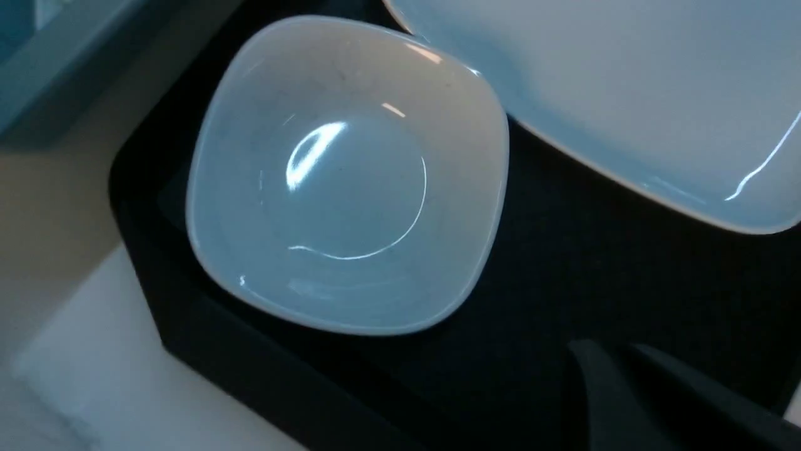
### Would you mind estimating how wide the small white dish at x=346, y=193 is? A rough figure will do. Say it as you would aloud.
thirteen centimetres

